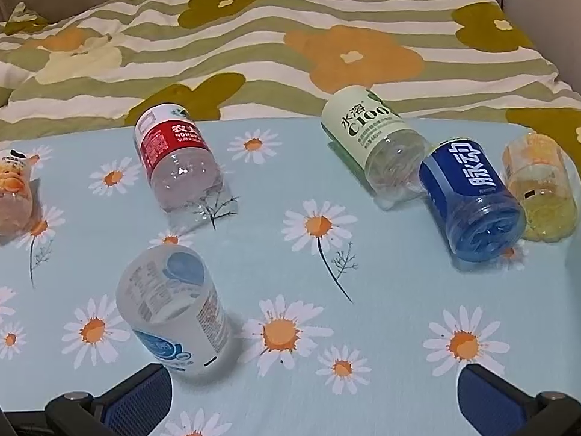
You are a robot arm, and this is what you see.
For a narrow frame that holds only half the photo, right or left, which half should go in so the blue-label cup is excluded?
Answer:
Right
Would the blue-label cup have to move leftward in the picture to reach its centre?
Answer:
No
